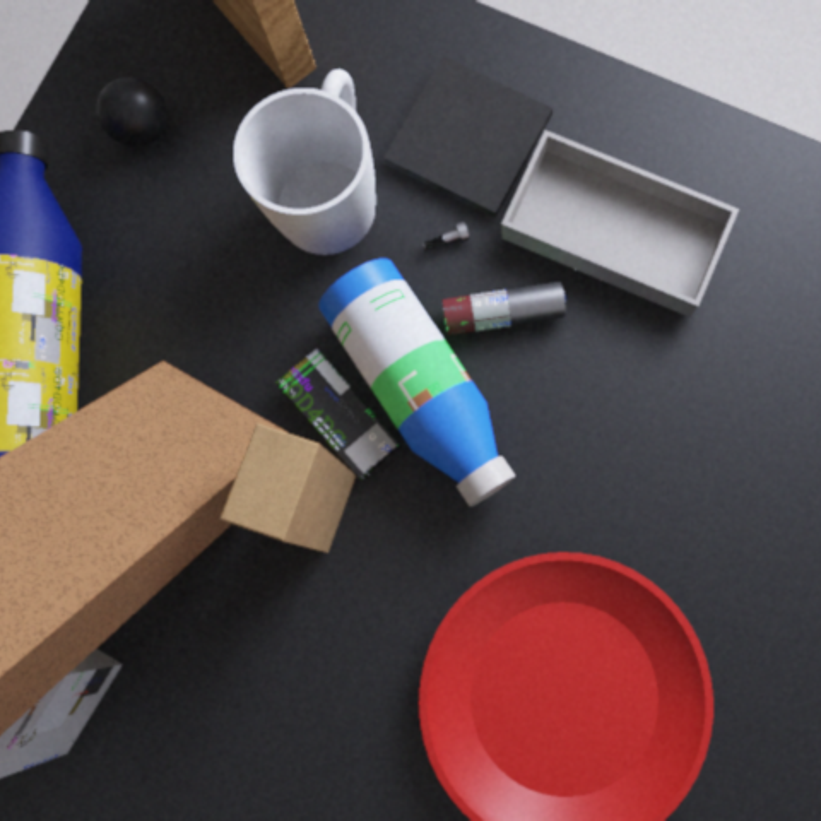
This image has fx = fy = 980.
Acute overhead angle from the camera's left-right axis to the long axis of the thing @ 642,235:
25°
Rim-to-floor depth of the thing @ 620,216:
21 mm
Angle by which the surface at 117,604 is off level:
90°
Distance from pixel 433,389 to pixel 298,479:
108 mm
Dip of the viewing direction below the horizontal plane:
78°
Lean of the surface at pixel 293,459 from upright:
90°
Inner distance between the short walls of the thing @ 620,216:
118 mm
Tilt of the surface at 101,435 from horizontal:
50°
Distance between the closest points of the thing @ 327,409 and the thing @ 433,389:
6 mm
